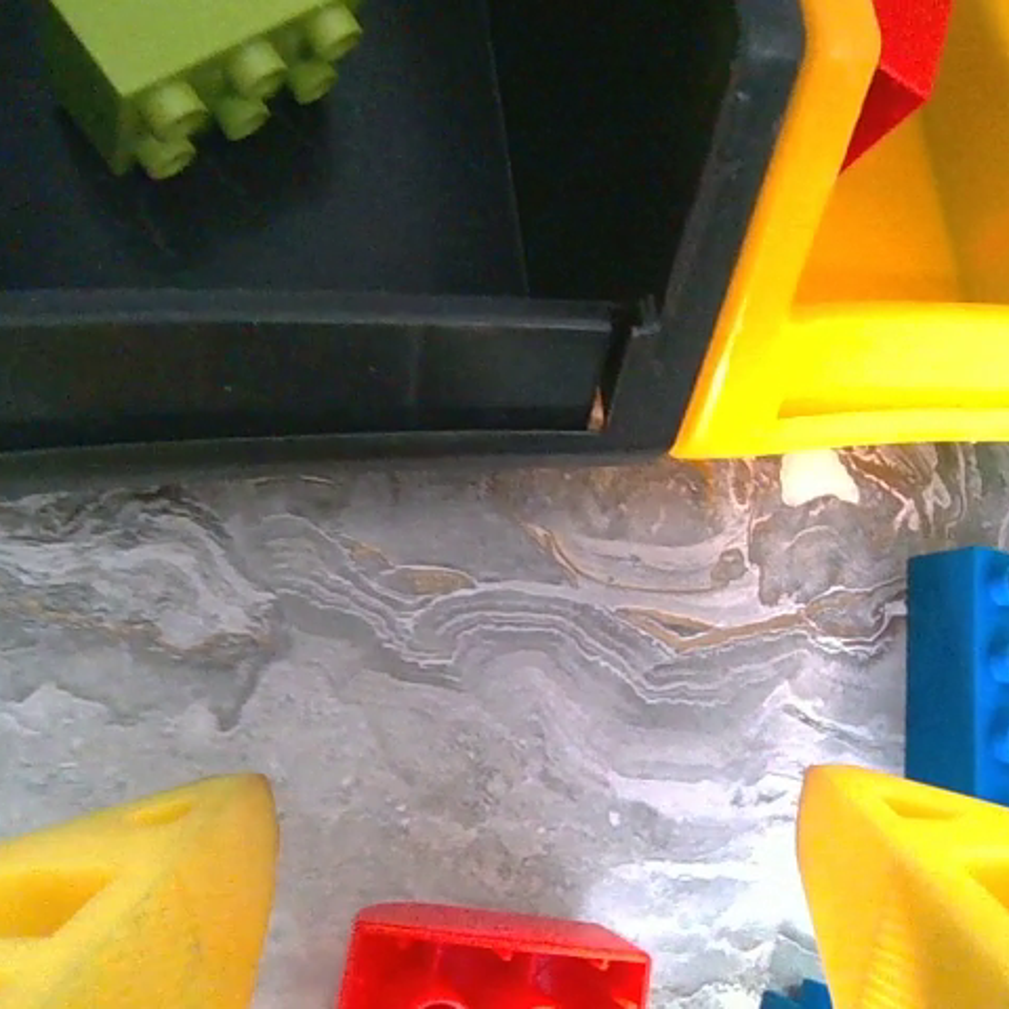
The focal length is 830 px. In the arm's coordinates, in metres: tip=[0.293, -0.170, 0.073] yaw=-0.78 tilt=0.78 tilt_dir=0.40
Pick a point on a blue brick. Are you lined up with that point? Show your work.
Blue brick: at (1003, 677)
Where the gripper would land if lowered straight down: (416, 783)
Error right in the picture ≈ 0.114 m
Error up in the picture ≈ 0.018 m
Picture right, in the arm's axes = (cos(yaw), sin(yaw)) = (cos(-0.78), sin(-0.78)) = (0.711, -0.703)
Picture up, in the arm's axes = (-sin(yaw), cos(yaw)) = (0.703, 0.711)
Move = error right * picture right + error up * picture up = 0.114 * (0.711, -0.703) + 0.018 * (0.703, 0.711) = (0.094, -0.067) m
Target = tip + move = (0.293, -0.170) + (0.094, -0.067) = (0.387, -0.237) m
Length of the move = sqrt(0.094^2 + (-0.067)^2) = 0.115 m
Lined up (within 0.02 m)? 0.115 >= 0.02, so no
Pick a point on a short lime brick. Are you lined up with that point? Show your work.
Short lime brick: at (143, 72)
Where the gripper would land if lowered straight down: (416, 783)
Error right in the picture ≈ -0.053 m
Error up in the picture ≈ 0.102 m
Picture right, in the arm's axes = (cos(yaw), sin(yaw)) = (cos(-0.78), sin(-0.78)) = (0.711, -0.703)
Picture up, in the arm's axes = (-sin(yaw), cos(yaw)) = (0.703, 0.711)
Move = error right * picture right + error up * picture up = -0.053 * (0.711, -0.703) + 0.102 * (0.703, 0.711) = (0.034, 0.110) m
Target = tip + move = (0.293, -0.170) + (0.034, 0.110) = (0.327, -0.060) m
Length of the move = sqrt(0.034^2 + 0.110^2) = 0.115 m
Lined up (within 0.02 m)? 0.115 >= 0.02, so no
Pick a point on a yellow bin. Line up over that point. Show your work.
Yellow bin: at (1003, 331)
Where the gripper would land if lowered straight down: (416, 783)
Error right in the picture ≈ 0.097 m
Error up in the picture ≈ 0.081 m
Picture right, in the arm's axes = (cos(yaw), sin(yaw)) = (cos(-0.78), sin(-0.78)) = (0.711, -0.703)
Picture up, in the arm's axes = (-sin(yaw), cos(yaw)) = (0.703, 0.711)
Move = error right * picture right + error up * picture up = 0.097 * (0.711, -0.703) + 0.081 * (0.703, 0.711) = (0.126, -0.011) m
Target = tip + move = (0.293, -0.170) + (0.126, -0.011) = (0.419, -0.181) m
Length of the move = sqrt(0.126^2 + (-0.011)^2) = 0.126 m
Lined up before moving (within 0.02 m)? 0.126 >= 0.02, so no
